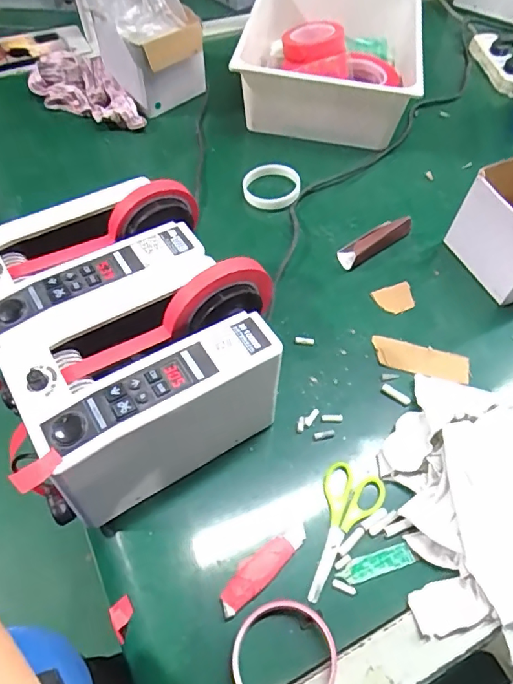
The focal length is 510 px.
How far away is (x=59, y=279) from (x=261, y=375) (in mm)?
203

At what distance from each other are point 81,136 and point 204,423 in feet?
2.201

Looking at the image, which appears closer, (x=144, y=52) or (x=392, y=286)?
(x=392, y=286)

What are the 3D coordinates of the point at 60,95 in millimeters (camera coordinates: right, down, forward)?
(-323, -407, 837)

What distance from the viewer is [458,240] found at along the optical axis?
69.6 centimetres

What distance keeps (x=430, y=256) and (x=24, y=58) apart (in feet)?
2.536

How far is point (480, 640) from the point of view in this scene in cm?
43.8

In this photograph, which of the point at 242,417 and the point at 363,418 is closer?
the point at 242,417

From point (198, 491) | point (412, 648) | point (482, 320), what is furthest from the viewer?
point (482, 320)

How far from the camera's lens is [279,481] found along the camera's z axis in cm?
51.5

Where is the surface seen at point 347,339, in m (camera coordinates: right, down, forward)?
(0.110, -0.003, 0.611)

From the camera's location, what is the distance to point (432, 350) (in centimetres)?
61.0

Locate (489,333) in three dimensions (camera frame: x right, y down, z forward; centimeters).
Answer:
(29.0, -1.1, 62.5)

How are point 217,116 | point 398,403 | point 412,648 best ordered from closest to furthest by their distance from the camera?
point 412,648 < point 398,403 < point 217,116

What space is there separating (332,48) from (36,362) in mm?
830

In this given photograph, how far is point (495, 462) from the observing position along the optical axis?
46.9 centimetres

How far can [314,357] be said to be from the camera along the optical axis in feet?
1.965

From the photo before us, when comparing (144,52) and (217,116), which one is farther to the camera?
(217,116)

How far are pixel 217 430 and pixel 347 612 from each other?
0.197 meters

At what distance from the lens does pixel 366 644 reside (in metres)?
0.434

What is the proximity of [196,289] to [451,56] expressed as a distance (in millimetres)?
913

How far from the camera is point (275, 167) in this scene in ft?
2.456

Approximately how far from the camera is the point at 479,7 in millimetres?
1110
